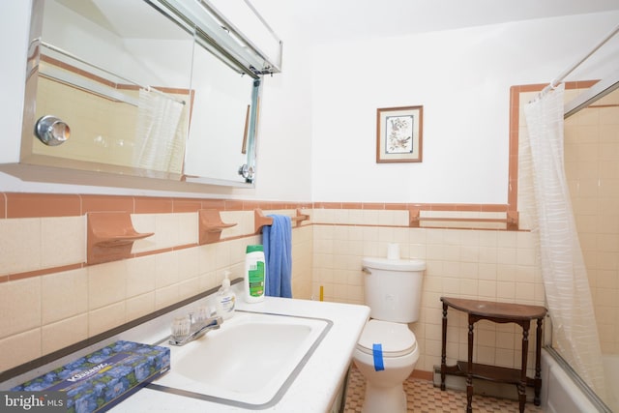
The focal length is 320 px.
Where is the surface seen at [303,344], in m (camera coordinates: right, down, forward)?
(-0.02, 0.37, 0.86)

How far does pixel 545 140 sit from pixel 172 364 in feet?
7.09

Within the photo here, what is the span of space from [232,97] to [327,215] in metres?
1.34

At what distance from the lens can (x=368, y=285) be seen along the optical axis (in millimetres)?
2176

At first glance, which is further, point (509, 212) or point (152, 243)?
point (509, 212)

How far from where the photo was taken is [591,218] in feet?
6.35

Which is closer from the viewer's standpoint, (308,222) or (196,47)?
(196,47)

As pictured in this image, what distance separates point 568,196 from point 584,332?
29.2 inches

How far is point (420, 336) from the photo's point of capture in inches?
87.1

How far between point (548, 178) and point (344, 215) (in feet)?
4.14

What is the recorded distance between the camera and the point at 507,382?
1840 mm

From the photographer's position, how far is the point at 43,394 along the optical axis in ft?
1.72

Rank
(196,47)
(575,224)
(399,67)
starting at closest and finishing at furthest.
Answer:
1. (196,47)
2. (575,224)
3. (399,67)

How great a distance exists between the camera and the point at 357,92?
2.38 metres

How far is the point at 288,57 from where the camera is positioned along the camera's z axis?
1.96 meters

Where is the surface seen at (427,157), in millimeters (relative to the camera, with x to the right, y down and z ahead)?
(818, -343, 2223)

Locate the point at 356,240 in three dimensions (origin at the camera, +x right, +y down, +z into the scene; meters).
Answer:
(0.35, 0.25, 2.36)

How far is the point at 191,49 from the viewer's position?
1006 mm

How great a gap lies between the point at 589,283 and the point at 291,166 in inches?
74.9

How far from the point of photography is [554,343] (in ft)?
6.49

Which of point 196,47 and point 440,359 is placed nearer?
point 196,47

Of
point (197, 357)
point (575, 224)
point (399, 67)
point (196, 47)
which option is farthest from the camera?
point (399, 67)

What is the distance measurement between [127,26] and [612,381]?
2766mm
